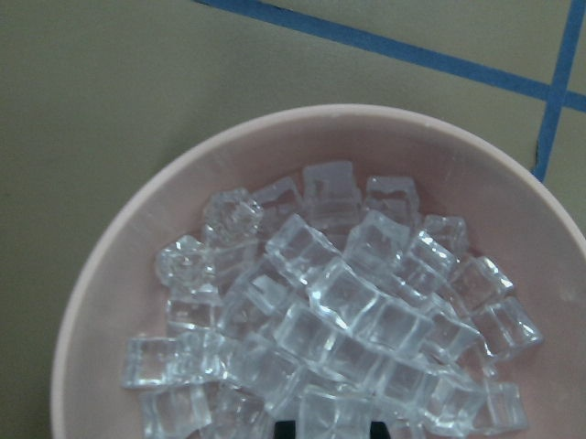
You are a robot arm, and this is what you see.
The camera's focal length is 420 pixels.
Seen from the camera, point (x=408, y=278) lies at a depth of 0.188 metres.
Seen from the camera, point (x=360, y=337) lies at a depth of 0.184 metres.
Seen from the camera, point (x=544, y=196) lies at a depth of 0.151 metres.
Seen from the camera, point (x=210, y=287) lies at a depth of 0.190 metres.
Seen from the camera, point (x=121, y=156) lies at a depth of 0.233 metres.
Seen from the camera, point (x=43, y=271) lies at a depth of 0.232 metres.
